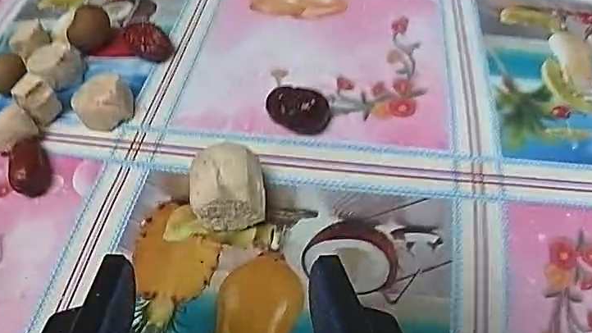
Estimate the camera's range to the pale chunk at [225, 171]. (Unit: m)
0.173m

Ignore everything else; how wide is the pale chunk at [225, 171]? (Unit: m)
0.026m

Let me know the depth of the dark date-like fruit at [298, 109]. (Unit: m)
0.201m

